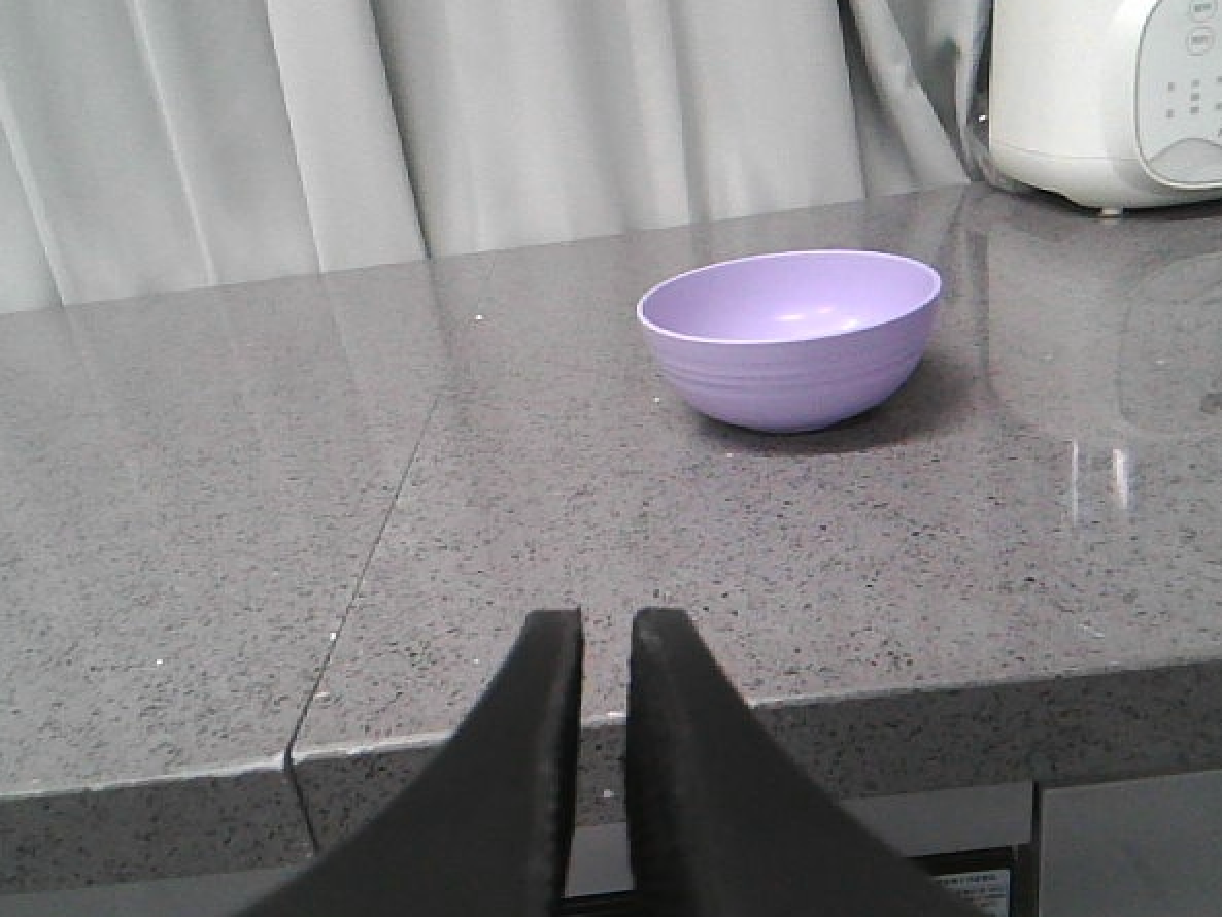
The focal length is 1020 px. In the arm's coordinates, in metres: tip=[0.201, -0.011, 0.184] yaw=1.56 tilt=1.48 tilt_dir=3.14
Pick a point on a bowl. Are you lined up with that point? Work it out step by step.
Bowl: at (782, 343)
Where the gripper would land if it went straight down: (607, 684)
Gap right in the picture: about 0.066 m
Gap up in the picture: about 0.277 m
Picture right, in the arm's axes = (cos(yaw), sin(yaw)) = (cos(1.56), sin(1.56)) = (0.011, 1.000)
Picture up, in the arm's axes = (-sin(yaw), cos(yaw)) = (-1.000, 0.011)
Move = gap right * picture right + gap up * picture up = 0.066 * (0.011, 1.000) + 0.277 * (-1.000, 0.011) = (-0.276, 0.069) m
New position = tip + move = (0.201, -0.011) + (-0.276, 0.069) = (-0.075, 0.058) m
Length of the move = sqrt((-0.276)^2 + 0.069^2) = 0.284 m
Lined up (within 0.02 m)? 0.284 >= 0.02, so no
